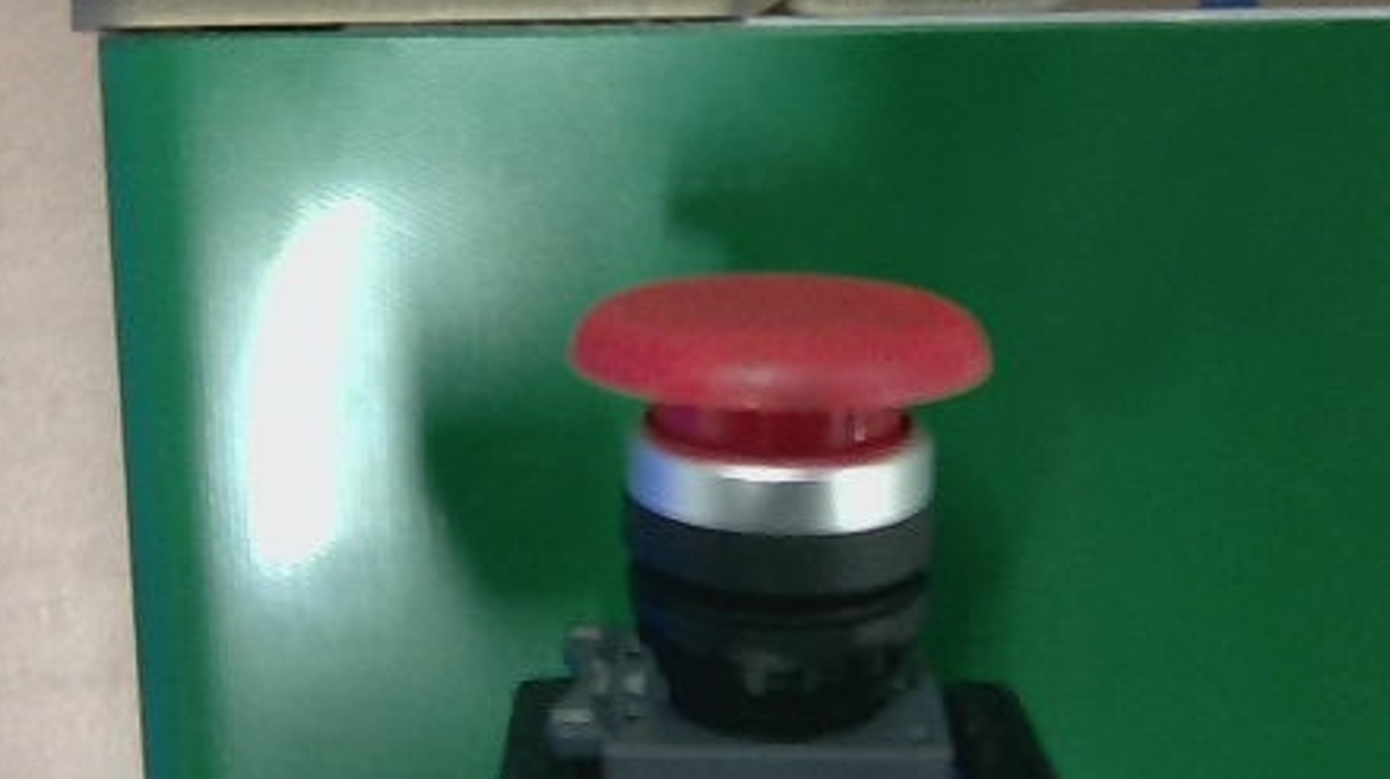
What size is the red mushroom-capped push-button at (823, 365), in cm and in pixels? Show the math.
Real span: about 4.1 cm
Edge pixels: (577, 365), (989, 365)
Span in pixels = 989 - 577 = 412 px
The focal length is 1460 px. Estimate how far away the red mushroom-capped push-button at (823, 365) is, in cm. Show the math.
Depth = focal length * real span / span in pixels = 1460 * 4.1 / 412 = 14.5 cm
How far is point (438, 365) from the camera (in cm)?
17.9
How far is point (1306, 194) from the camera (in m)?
0.177
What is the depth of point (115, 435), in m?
0.250
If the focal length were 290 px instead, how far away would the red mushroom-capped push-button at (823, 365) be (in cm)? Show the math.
Depth = focal length * real span / span in pixels = 290 * 4.1 / 412 = 2.9 cm
